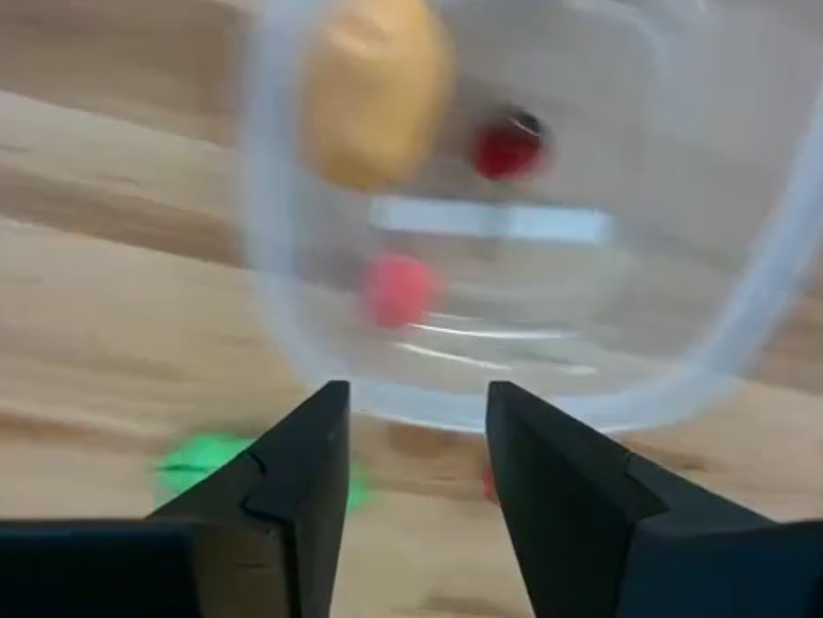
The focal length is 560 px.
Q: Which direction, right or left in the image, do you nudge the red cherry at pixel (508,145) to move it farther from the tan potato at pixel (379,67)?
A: right
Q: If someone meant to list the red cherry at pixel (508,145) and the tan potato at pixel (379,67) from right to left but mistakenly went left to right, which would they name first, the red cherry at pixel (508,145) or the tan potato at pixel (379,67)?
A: the tan potato
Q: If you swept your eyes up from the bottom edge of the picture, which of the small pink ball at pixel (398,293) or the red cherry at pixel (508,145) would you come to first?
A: the small pink ball
